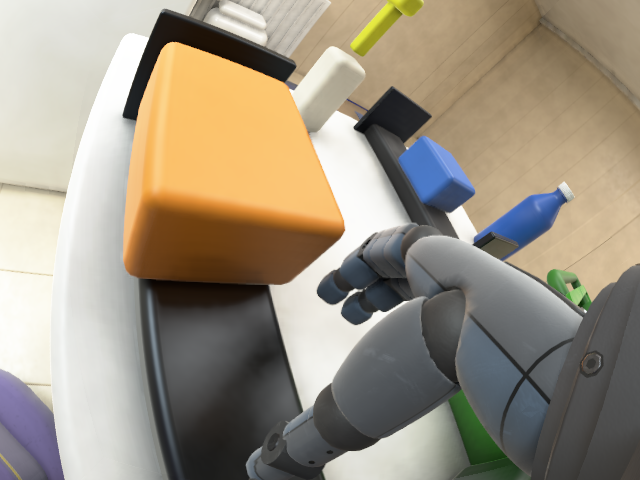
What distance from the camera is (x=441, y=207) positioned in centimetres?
44.4

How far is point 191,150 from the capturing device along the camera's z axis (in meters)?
0.119

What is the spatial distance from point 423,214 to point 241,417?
1.184 ft

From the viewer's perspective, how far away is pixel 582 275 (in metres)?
2.602

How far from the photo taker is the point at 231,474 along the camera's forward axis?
111mm

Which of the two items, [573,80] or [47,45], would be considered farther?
[573,80]

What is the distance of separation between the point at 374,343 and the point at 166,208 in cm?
8.1

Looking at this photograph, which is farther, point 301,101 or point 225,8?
point 225,8

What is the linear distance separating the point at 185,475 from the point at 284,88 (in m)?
0.235

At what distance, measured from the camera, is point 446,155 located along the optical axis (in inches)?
17.32

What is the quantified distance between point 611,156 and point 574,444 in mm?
4026

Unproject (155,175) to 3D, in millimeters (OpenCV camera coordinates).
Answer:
(-59, -23, 103)

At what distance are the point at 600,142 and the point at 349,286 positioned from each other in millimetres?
4013

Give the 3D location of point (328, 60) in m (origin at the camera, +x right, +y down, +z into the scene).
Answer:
(0.010, -0.209, 0.334)

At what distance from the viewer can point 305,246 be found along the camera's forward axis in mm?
154

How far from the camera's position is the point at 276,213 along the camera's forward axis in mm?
132

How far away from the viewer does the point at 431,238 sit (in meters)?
0.102

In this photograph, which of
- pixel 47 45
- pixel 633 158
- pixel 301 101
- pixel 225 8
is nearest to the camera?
pixel 301 101

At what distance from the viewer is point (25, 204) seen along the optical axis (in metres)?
0.794

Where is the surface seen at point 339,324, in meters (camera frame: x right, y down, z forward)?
(0.015, 0.067, 0.247)

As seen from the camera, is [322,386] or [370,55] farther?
[370,55]

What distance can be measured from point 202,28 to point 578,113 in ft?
13.681

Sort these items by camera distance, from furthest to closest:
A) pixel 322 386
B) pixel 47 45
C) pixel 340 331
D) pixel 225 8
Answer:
pixel 225 8
pixel 47 45
pixel 340 331
pixel 322 386
